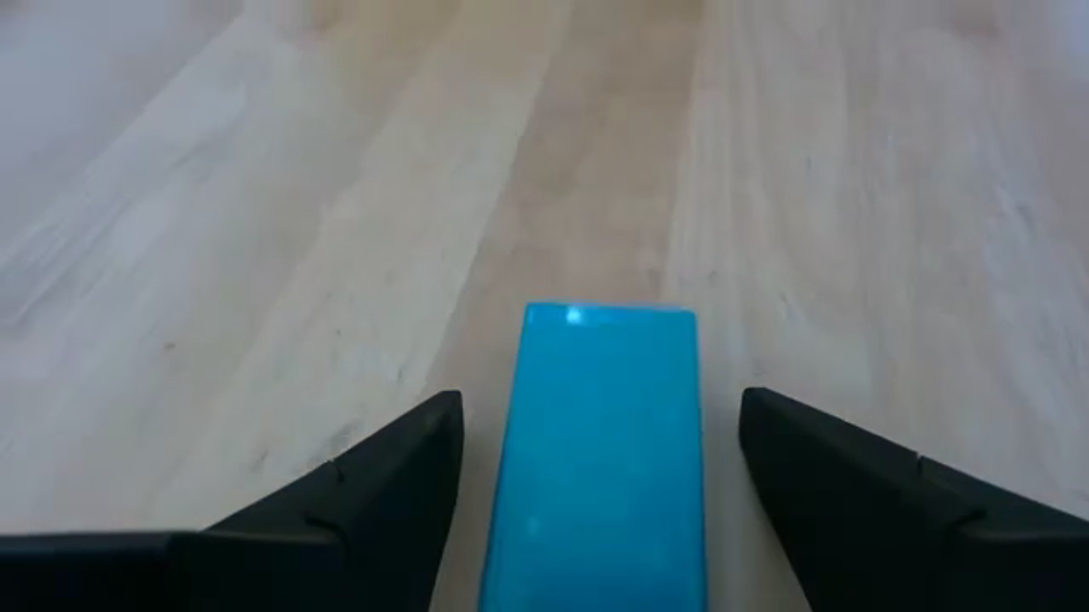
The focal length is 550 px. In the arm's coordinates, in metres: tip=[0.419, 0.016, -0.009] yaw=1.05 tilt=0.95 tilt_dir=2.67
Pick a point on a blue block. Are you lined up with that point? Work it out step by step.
Blue block: at (596, 449)
Spot straight below the gripper: (599, 407)
Gap right in the picture ~ -0.002 m
Gap up in the picture ~ -0.015 m
Picture right, in the arm's axes = (cos(yaw), sin(yaw)) = (cos(1.05), sin(1.05)) = (0.498, 0.867)
Picture up, in the arm's axes = (-sin(yaw), cos(yaw)) = (-0.867, 0.498)
Move = gap right * picture right + gap up * picture up = -0.002 * (0.498, 0.867) + (-0.015) * (-0.867, 0.498) = (0.012, -0.009) m
Target = tip + move = (0.419, 0.016) + (0.012, -0.009) = (0.431, 0.007) m
Length of the move = sqrt(0.012**2 + (-0.009)**2) = 0.015 m
Lined up (within 0.02 m)? 0.015 < 0.02, so yes
